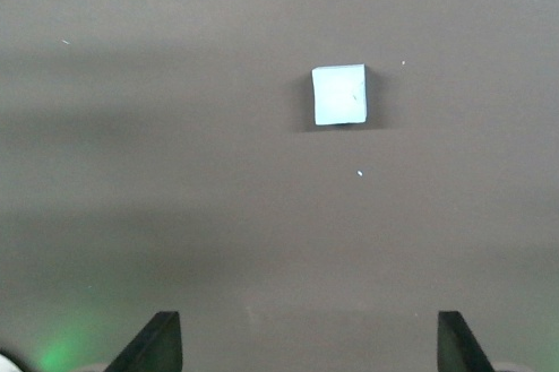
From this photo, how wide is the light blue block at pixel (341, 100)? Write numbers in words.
fifty-five millimetres
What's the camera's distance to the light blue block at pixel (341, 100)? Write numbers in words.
four hundred eighty-nine millimetres
